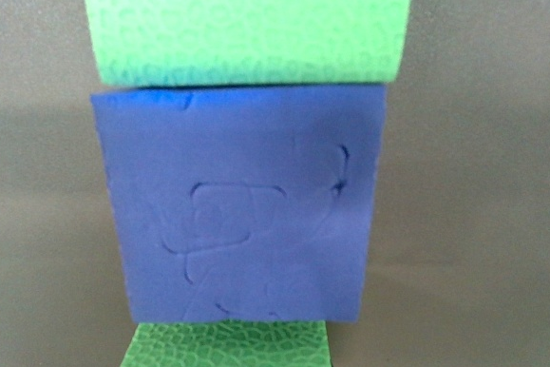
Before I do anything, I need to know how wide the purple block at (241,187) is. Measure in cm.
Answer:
Maybe 5.3 centimeters.
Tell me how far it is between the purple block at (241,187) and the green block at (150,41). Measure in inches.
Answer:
It's about 1.2 inches.
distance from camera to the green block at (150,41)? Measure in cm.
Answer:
Approximately 6.5 centimeters.
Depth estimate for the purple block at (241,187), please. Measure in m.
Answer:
The camera is 0.074 meters from the purple block at (241,187).
